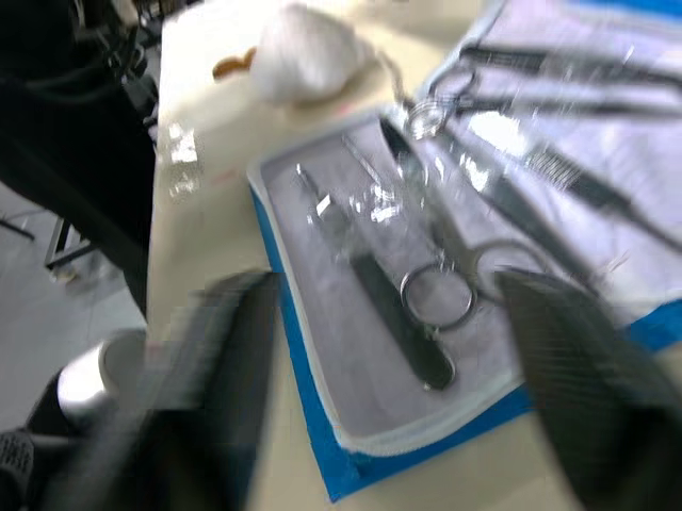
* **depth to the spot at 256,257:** 0.188 m
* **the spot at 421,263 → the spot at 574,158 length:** 0.075 m
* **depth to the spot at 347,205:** 0.188 m
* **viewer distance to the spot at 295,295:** 0.162 m
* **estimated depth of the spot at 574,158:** 0.162 m
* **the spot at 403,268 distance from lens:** 0.155 m
